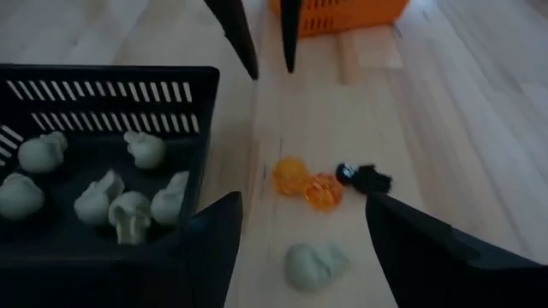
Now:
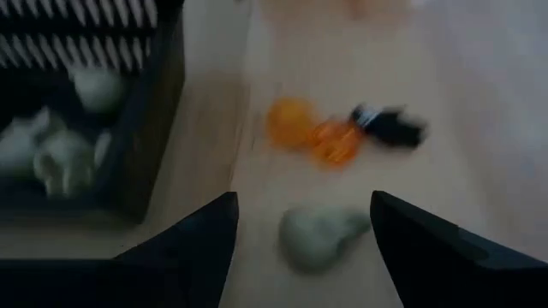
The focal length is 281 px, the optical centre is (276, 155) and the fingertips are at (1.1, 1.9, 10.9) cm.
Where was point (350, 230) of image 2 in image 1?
[336, 262]
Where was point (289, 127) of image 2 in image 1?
[290, 179]
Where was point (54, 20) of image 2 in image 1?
[115, 98]
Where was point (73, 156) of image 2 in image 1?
[136, 207]
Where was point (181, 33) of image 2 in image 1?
[214, 104]
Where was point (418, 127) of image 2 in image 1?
[389, 177]
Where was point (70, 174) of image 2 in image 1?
[135, 222]
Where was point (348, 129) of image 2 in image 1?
[334, 181]
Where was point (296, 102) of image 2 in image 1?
[295, 160]
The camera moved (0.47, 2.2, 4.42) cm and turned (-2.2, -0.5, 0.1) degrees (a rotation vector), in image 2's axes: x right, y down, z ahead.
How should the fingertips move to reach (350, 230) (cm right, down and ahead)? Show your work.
Match in image 1: (336, 262)
Lens distortion: small
Without the rotation = (336, 262) rotated by (2.2, 0.5, -0.1) degrees = (338, 250)
Disparity in y = 250 - 230 = 20 px
Pixels from centre = 250 - 155 = 95 px
Depth = (focal length * move down - pixels from centre * move ahead) / disparity = (281 * 2.2 - 95 * 4.42) / 20 = (618.2 - 419.9) / 20 = 198.3 / 20 = 9.9 cm
Right of the camera = (x - centre x) * depth / focal length = (350 - 276) * 9.9 / 281 = 2.6 cm
Down from the camera = (y - centre y) * depth / focal length = (230 - 155) * 9.9 / 281 = 2.6 cm
Offset = (right, down, depth) - fingertips = (2.6, 2.6, 9.9) - (1.1, 1.9, 10.9) = (1.5, 0.7, -1.0) cm
Between the fingers? yes
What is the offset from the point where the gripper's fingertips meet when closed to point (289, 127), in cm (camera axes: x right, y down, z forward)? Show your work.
Match in image 1: (290, 179)
Lens distortion: small
Without the rotation = (290, 179) rotated by (2.2, 0.5, -0.1) degrees = (292, 168)
Disparity in y = 168 - 127 = 41 px
Pixels from centre = 168 - 155 = 13 px
Depth = (focal length * move down - pixels from centre * move ahead) / disparity = (281 * 2.2 - 13 * 4.42) / 41 = (618.2 - 57.46) / 41 = 560.74 / 41 = 13.7 cm
Right of the camera = (x - centre x) * depth / focal length = (289 - 276) * 13.7 / 281 = 0.6 cm
Down from the camera = (y - centre y) * depth / focal length = (127 - 155) * 13.7 / 281 = -1.4 cm
Offset = (right, down, depth) - fingertips = (0.6, -1.4, 13.7) - (1.1, 1.9, 10.9) = (-0.5, -3.3, 2.8) cm
Between the fingers? no
